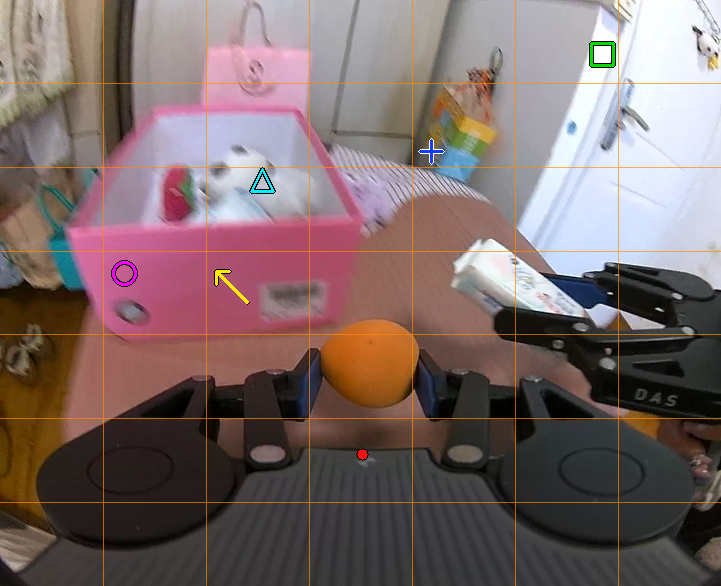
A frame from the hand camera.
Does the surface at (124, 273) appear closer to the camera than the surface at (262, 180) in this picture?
Yep
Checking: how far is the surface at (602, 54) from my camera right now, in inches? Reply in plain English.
About 20 in.
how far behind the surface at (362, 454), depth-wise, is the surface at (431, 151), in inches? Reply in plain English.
37 in farther.
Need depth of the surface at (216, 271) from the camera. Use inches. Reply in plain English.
Around 8 in.
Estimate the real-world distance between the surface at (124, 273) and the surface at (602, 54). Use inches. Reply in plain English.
roughly 37 in
